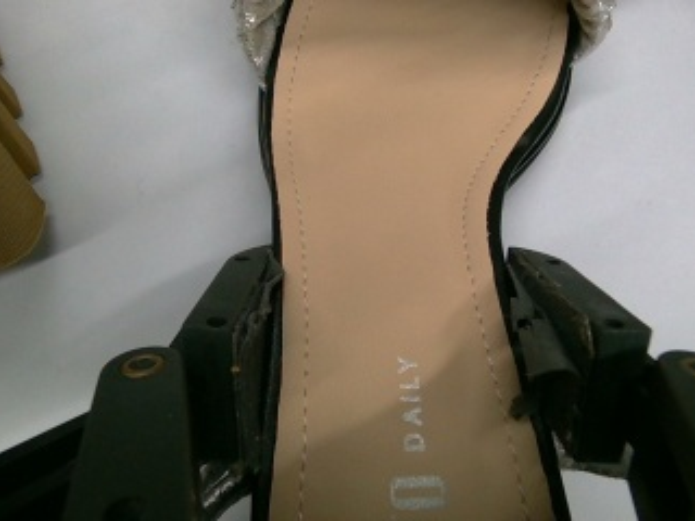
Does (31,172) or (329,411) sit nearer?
(329,411)

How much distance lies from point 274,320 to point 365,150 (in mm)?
44

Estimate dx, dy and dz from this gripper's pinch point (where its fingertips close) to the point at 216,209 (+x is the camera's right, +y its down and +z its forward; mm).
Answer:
(-48, -22, 18)

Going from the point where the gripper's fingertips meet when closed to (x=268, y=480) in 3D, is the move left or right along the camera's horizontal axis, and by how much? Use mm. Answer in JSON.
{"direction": "left", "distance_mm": 24}

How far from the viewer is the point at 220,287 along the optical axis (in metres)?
0.08

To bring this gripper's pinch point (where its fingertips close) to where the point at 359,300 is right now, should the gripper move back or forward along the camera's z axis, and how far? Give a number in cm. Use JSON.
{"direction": "back", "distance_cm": 2.2}

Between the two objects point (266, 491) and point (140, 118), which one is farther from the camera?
point (140, 118)

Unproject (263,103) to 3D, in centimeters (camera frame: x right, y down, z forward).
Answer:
(-2.1, -4.0, 12.0)

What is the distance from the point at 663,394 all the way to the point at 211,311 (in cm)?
6.6

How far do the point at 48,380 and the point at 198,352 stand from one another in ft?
0.25

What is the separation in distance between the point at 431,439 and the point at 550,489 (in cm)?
1.9

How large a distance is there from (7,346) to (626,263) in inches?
6.65

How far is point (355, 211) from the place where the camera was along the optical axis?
9.9cm

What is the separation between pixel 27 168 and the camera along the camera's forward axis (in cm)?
12.6

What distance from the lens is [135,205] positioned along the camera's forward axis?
13.0 cm

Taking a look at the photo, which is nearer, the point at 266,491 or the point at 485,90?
the point at 266,491

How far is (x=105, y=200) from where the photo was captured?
5.13 inches

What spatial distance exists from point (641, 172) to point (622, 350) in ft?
0.31

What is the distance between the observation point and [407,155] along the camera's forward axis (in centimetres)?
10.6

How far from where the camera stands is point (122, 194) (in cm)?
13.1

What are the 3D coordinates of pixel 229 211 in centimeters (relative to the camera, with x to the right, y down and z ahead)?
(-3.3, -1.4, 13.1)

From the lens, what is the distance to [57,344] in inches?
4.80

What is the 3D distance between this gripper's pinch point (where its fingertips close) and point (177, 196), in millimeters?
66

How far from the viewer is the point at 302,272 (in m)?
0.09

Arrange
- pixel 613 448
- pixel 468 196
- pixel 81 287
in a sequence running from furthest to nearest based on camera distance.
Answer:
pixel 81 287 > pixel 468 196 > pixel 613 448

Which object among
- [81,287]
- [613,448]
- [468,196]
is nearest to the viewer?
[613,448]

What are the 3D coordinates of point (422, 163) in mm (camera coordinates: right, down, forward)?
(17, -21, 104)
